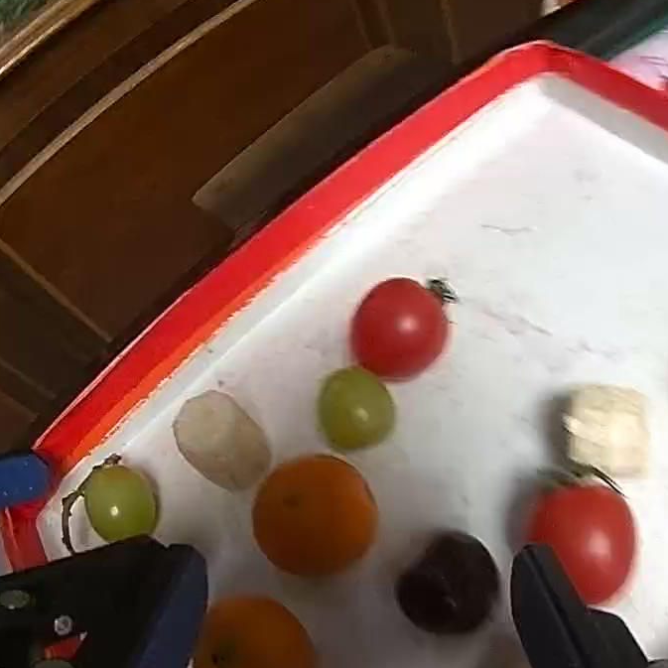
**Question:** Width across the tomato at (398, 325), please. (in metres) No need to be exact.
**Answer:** 0.03 m

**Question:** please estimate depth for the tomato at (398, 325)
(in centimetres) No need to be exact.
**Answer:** 18 cm

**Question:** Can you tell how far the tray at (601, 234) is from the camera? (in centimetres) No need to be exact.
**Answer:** 20 cm

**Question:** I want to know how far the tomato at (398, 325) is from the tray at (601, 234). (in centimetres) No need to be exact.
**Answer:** 9 cm

